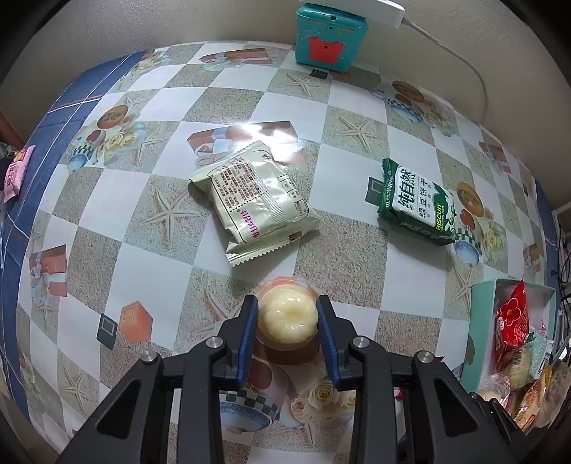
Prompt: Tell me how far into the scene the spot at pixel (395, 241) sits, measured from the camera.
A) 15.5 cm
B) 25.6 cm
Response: A) 15.5 cm

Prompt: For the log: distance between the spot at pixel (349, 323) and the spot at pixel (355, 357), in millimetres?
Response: 20 mm

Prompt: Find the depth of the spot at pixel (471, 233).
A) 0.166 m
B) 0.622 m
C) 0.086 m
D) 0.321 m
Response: A) 0.166 m

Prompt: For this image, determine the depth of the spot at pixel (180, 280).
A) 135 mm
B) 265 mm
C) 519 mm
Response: A) 135 mm

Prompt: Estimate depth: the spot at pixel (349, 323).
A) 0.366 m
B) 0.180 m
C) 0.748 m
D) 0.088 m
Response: D) 0.088 m

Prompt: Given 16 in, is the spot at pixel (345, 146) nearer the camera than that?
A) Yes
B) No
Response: A) Yes

